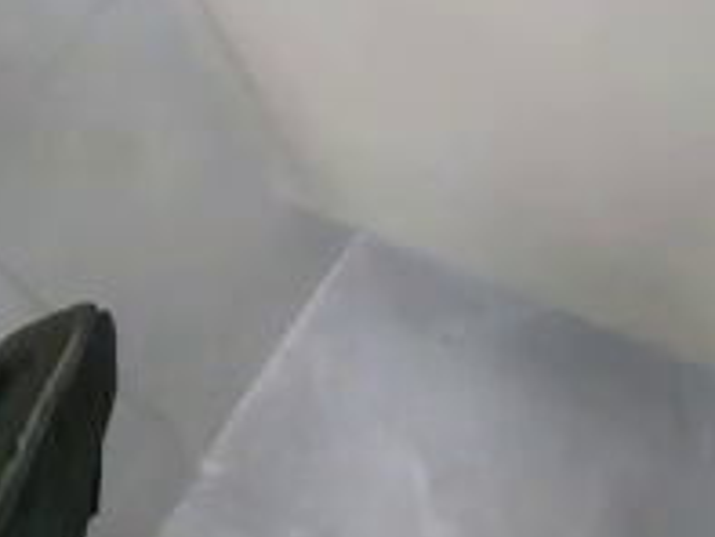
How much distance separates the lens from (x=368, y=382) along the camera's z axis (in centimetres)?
104.4

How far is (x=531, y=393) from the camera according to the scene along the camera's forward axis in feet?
3.233

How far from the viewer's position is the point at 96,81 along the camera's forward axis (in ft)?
2.491

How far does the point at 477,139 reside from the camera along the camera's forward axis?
0.630 meters

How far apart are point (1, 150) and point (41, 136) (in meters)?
0.027

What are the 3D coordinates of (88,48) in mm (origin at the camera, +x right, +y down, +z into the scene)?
(-158, -130, 747)

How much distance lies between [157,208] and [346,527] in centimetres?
32.1

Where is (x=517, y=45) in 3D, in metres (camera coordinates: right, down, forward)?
(0.074, -0.100, 0.545)

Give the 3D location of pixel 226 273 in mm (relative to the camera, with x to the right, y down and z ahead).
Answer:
(-96, 6, 922)

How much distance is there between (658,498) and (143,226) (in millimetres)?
438

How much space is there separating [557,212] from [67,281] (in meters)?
0.339

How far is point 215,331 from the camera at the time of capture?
948mm

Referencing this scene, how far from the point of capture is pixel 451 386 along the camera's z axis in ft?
3.327

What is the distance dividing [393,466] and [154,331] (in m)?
0.243

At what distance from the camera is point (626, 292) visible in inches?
26.27

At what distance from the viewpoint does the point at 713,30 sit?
458mm

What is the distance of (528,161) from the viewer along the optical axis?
61.7 cm
